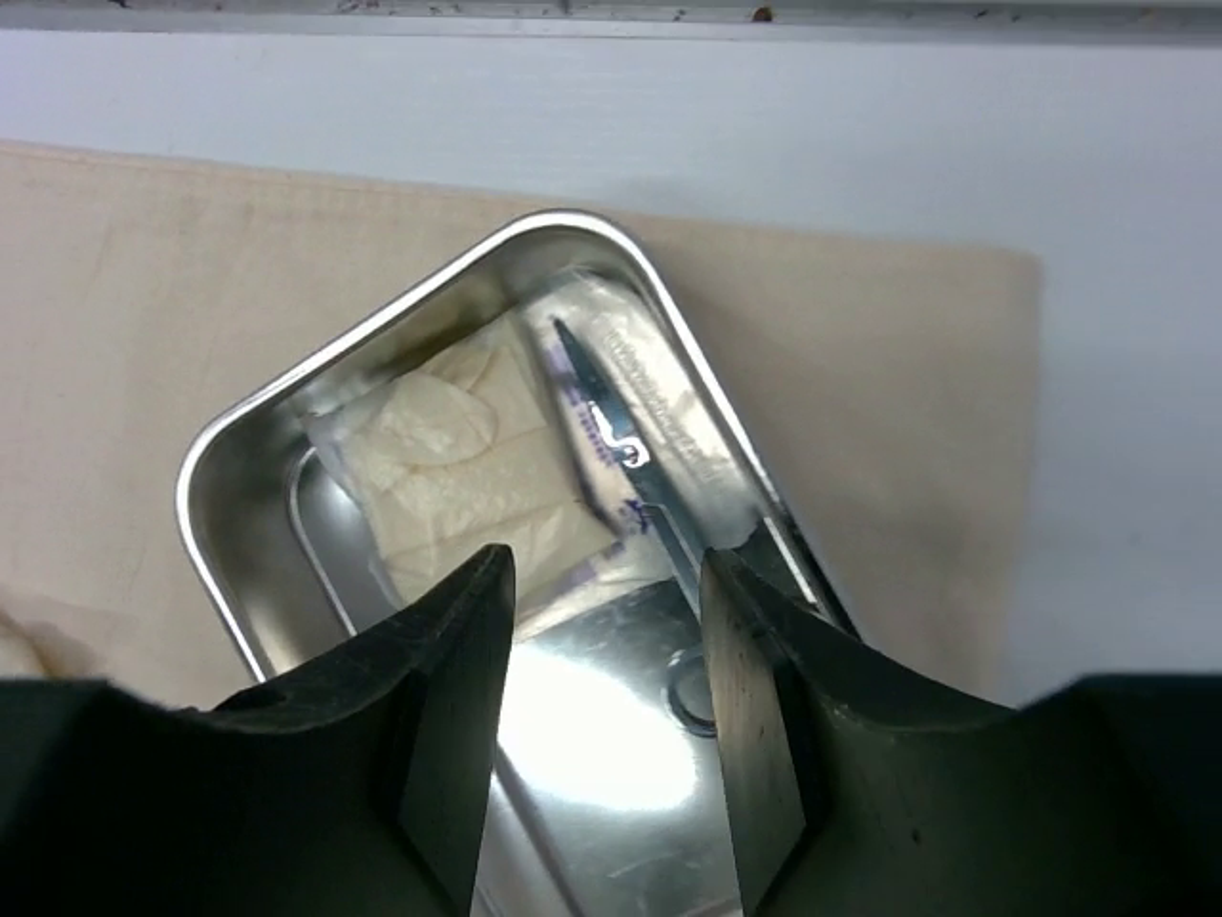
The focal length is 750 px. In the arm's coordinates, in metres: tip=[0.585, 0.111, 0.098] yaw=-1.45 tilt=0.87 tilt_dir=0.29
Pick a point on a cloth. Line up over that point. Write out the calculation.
Cloth: pixel (163, 285)
Where the gripper would land: (652, 512)
Offset right in the picture ~ -0.179 m
Offset up in the picture ~ 0.077 m
Picture right, in the arm's axes = (cos(yaw), sin(yaw)) = (cos(-1.45), sin(-1.45)) = (0.121, -0.993)
Picture up, in the arm's axes = (-sin(yaw), cos(yaw)) = (0.993, 0.121)
Move = offset right * picture right + offset up * picture up = -0.179 * (0.121, -0.993) + 0.077 * (0.993, 0.121) = (0.055, 0.187) m
New position = tip + move = (0.585, 0.111) + (0.055, 0.187) = (0.640, 0.298) m
Length of the move = sqrt(0.055**2 + 0.187**2) = 0.195 m
Lined up to begin with (within 0.02 m)? 0.195 >= 0.02, so no
